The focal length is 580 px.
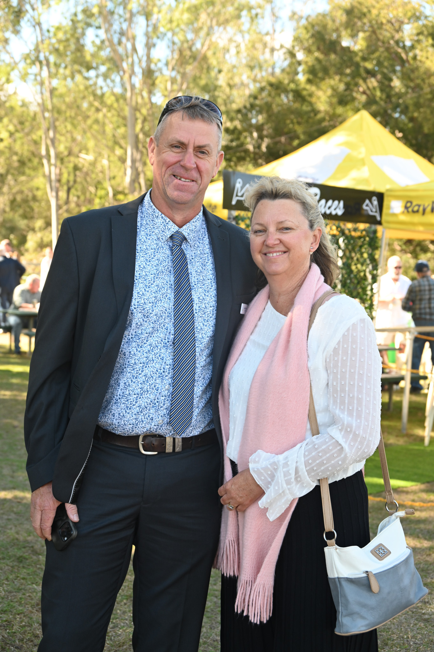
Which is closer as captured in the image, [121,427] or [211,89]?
[121,427]

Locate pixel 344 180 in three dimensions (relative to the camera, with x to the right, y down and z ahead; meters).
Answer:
(1.73, -1.97, 7.84)

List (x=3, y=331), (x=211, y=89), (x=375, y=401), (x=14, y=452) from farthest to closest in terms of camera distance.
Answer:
(x=211, y=89), (x=3, y=331), (x=14, y=452), (x=375, y=401)

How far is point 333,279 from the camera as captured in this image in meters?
2.34

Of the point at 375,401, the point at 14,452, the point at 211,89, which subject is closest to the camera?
the point at 375,401

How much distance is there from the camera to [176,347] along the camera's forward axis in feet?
6.71

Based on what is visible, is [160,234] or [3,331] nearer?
[160,234]

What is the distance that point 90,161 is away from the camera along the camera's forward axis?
33.1 m

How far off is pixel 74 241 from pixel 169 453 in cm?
81

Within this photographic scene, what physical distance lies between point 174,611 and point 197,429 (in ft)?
2.19

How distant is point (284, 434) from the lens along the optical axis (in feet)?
6.51

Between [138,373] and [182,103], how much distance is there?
1023 millimetres

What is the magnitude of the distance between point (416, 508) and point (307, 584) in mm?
3445

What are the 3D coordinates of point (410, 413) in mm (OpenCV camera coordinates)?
(2901, 1314, 8695)

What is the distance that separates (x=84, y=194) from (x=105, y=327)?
1536 inches

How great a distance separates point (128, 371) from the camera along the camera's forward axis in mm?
2014

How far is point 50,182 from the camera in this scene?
20.3 meters

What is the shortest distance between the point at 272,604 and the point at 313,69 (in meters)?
22.2

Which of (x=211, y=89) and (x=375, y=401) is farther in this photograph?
(x=211, y=89)

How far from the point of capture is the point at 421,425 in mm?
7996

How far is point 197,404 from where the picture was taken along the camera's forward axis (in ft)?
6.91

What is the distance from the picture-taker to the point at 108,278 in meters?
2.01

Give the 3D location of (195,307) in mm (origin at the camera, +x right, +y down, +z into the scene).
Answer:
(-81, -67, 2127)
